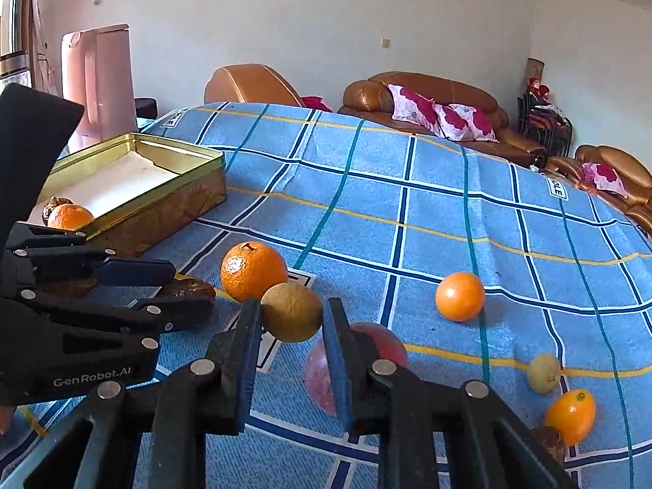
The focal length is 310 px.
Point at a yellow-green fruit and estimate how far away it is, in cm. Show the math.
Location: (292, 312)
Opposite edges: (288, 281), (297, 342)
Apparent size = √((297 - 288)² + (342 - 281)²) = 62 px
True size ≈ 2.6 cm
Depth = focal length × true size / apparent size = 310 × 2.6 / 62 = 13.0 cm
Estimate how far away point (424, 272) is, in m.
0.249
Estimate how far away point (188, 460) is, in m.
0.048
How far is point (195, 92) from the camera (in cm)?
229.2
